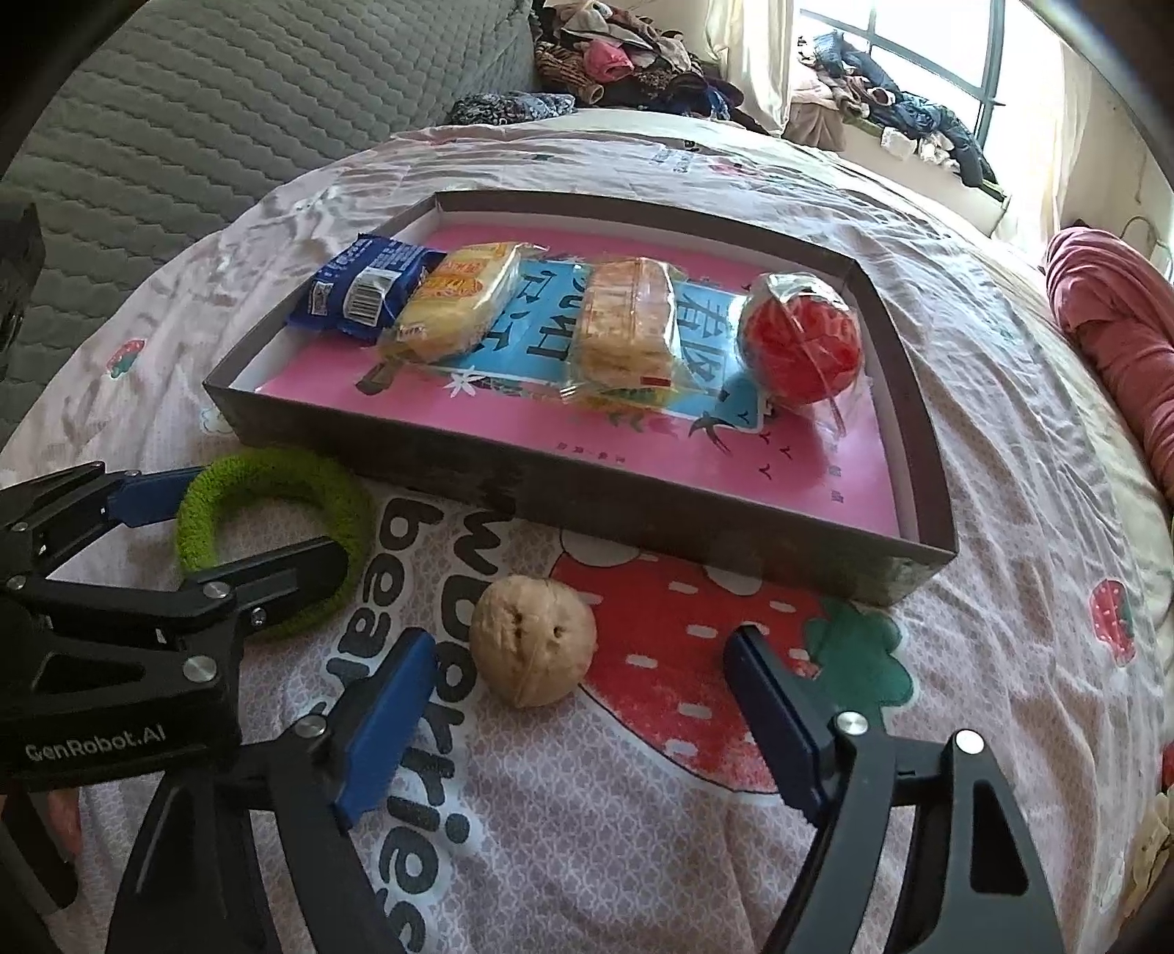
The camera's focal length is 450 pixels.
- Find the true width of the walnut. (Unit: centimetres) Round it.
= 3
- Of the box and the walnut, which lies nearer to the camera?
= walnut
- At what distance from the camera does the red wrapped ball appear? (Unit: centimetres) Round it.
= 13
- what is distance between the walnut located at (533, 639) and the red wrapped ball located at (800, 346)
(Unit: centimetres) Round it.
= 13
